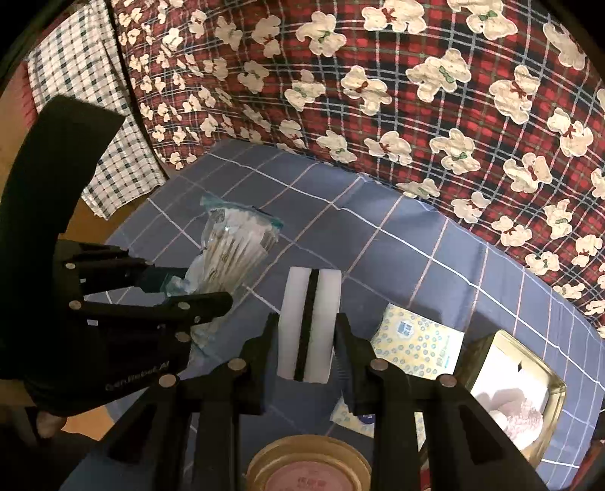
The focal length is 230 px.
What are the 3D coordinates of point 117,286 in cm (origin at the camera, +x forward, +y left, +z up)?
(11.8, 12.7, -1.8)

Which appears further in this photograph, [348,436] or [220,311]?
[348,436]

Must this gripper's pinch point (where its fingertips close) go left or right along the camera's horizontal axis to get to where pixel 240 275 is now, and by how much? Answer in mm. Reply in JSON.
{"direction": "left", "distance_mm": 47}

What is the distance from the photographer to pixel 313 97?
296mm

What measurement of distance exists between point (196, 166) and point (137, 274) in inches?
17.32

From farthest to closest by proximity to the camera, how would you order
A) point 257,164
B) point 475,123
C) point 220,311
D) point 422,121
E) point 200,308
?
point 257,164 → point 422,121 → point 475,123 → point 220,311 → point 200,308

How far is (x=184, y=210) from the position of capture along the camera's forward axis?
0.391 meters

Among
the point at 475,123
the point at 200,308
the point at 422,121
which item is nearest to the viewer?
the point at 200,308

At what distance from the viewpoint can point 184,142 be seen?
0.666 m

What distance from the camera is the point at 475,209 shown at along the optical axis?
0.294 meters

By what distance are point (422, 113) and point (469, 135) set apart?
67mm

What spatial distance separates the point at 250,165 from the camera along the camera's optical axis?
0.447m

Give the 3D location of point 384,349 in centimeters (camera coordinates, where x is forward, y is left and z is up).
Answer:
(19.3, -7.3, -8.3)

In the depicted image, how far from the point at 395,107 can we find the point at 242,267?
27.6cm

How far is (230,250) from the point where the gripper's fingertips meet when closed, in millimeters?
72

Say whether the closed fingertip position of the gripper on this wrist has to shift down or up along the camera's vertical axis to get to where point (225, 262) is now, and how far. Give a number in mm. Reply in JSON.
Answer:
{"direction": "up", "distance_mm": 35}

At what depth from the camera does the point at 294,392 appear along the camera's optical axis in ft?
0.738

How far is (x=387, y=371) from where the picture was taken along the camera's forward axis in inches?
2.83

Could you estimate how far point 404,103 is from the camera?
0.749 feet

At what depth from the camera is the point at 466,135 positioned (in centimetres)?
20.8

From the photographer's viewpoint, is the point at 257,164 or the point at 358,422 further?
the point at 257,164

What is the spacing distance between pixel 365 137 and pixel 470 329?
12.39 inches

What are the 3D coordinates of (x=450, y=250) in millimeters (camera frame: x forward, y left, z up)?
(305, -222, 14)

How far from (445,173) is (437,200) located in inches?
2.51

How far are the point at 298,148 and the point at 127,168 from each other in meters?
0.790

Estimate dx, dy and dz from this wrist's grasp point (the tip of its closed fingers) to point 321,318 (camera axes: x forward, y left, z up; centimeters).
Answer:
(-2.0, -0.6, 0.8)
